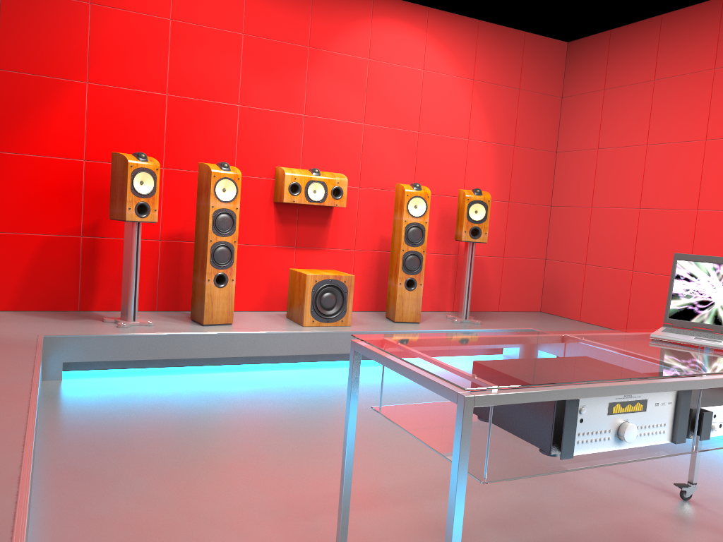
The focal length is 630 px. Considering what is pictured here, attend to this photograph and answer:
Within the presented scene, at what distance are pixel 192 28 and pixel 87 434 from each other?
286 cm

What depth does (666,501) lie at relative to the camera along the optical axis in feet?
8.06

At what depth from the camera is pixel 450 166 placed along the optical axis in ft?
17.5

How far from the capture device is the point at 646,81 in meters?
4.95

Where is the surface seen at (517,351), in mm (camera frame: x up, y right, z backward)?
(-218, 425, -1701)

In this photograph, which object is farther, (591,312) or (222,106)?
(591,312)

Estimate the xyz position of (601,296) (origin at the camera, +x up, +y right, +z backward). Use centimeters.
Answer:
(-22, 203, -529)

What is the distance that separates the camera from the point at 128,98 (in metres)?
4.17

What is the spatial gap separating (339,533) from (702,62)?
435 centimetres

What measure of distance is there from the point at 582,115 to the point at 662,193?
1142 mm

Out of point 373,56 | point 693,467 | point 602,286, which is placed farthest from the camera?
point 602,286

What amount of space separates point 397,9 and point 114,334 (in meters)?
3.27

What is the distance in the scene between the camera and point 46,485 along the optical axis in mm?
2200

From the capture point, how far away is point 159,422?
2912 mm

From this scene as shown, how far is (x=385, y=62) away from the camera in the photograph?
16.3 feet

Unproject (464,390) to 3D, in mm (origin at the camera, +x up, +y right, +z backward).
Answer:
(-243, 209, -1272)

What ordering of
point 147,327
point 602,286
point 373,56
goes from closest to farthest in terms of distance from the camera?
1. point 147,327
2. point 373,56
3. point 602,286

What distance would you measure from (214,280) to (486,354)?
269cm

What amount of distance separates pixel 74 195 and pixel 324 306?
1795 millimetres

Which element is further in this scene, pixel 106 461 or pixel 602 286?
pixel 602 286

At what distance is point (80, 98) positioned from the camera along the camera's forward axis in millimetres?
4048

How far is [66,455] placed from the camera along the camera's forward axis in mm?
2462

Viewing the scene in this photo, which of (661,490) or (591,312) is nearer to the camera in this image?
(661,490)
